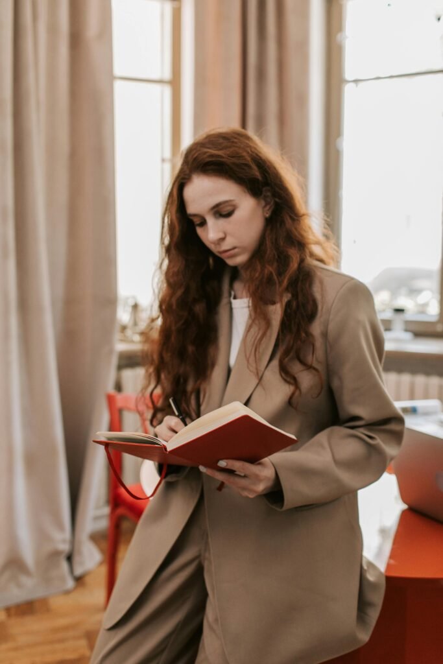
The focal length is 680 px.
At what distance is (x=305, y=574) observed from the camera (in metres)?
1.26

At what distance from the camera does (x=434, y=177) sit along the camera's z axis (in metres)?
3.23

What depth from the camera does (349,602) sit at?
126cm

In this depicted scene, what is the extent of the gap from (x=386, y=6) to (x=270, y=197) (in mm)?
2260

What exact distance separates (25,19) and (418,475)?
2.03 metres

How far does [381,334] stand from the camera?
1352 millimetres

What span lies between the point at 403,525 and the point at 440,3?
2.61 m

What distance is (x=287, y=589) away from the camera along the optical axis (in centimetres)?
125

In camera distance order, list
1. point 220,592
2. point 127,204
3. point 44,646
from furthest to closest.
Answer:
point 127,204, point 44,646, point 220,592

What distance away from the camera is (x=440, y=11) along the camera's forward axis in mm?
3158

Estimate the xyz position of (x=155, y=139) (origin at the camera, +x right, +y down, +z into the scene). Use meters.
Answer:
(-0.31, -0.92, 3.24)

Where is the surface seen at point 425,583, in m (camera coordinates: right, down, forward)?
(0.39, 0.48, 1.30)

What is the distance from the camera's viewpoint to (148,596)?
137 centimetres

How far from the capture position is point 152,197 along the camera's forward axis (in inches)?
128

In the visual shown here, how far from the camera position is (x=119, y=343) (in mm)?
3059

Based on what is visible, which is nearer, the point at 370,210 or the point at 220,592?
the point at 220,592

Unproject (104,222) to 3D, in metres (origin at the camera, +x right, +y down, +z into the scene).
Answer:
(-0.47, -0.44, 2.72)

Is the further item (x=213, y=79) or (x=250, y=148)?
(x=213, y=79)

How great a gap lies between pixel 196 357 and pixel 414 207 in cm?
215

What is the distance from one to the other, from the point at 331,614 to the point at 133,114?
8.35 ft

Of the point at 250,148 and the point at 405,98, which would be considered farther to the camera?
the point at 405,98

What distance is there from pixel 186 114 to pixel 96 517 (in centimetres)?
188

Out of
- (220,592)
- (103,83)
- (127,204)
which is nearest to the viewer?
(220,592)
